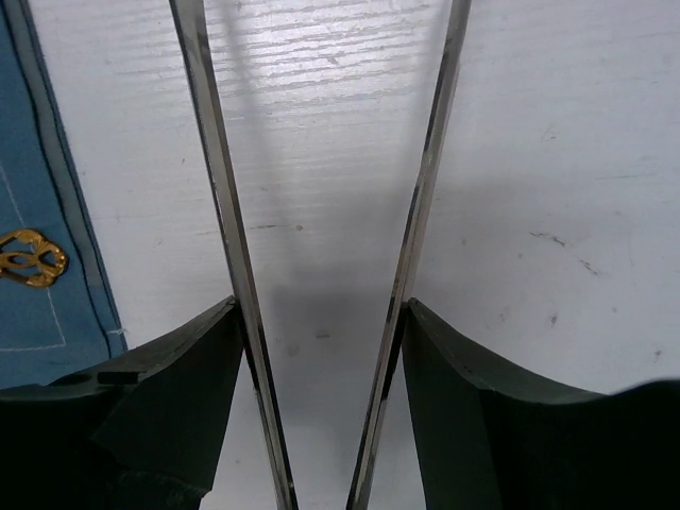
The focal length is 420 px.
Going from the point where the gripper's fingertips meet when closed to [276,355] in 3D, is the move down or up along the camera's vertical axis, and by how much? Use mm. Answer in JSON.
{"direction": "down", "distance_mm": 26}

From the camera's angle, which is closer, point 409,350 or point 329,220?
point 409,350

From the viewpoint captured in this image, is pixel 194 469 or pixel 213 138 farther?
pixel 213 138

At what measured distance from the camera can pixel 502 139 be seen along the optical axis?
0.16 m

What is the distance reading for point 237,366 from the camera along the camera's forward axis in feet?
0.46

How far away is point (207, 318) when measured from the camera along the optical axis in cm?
12.0

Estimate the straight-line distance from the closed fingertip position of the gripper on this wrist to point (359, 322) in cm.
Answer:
3.6

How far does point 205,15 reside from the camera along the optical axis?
14.8cm

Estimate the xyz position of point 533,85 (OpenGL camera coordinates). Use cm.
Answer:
(7.2, 6.5, -15.3)

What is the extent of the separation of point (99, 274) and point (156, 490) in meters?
0.12

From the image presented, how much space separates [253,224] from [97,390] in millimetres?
108

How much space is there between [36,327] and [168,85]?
0.398 ft

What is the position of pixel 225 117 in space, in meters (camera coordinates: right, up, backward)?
(-0.044, 0.055, -0.158)

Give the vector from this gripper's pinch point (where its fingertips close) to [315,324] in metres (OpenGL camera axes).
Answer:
(-0.005, -0.011, -0.032)

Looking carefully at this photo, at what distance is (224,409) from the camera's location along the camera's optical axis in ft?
0.41

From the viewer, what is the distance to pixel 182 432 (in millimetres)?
92

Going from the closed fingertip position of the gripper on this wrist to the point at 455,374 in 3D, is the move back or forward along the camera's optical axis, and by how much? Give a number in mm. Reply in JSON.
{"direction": "back", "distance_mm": 66}

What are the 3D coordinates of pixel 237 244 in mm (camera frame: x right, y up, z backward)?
(-42, 7, -171)

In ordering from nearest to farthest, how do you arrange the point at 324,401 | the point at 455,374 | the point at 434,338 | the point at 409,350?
the point at 455,374 < the point at 434,338 < the point at 409,350 < the point at 324,401

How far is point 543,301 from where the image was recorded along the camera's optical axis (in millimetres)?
177

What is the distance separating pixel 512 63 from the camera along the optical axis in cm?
15.1

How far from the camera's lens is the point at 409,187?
0.16 meters

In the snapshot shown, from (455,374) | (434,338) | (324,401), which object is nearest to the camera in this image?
(455,374)

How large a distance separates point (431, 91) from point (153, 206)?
0.387 feet

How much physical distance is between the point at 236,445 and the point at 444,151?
0.17 metres

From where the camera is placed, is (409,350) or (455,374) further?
(409,350)

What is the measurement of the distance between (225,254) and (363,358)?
7.5 cm
